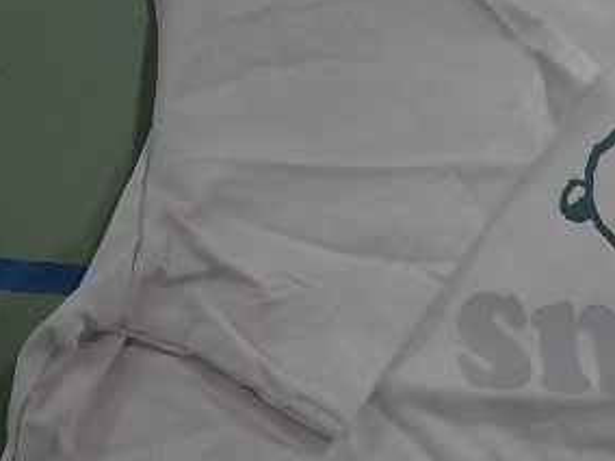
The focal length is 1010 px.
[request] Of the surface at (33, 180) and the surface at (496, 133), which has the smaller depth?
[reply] the surface at (33, 180)
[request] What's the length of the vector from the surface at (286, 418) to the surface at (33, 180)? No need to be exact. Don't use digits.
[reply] eleven centimetres
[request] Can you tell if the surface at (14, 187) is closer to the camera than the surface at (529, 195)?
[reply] yep
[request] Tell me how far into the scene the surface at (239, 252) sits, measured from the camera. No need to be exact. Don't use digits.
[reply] thirty-two centimetres
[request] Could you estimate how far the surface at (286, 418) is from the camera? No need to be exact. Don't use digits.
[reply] thirty-one centimetres
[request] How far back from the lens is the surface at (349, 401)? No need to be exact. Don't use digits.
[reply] thirty-two centimetres
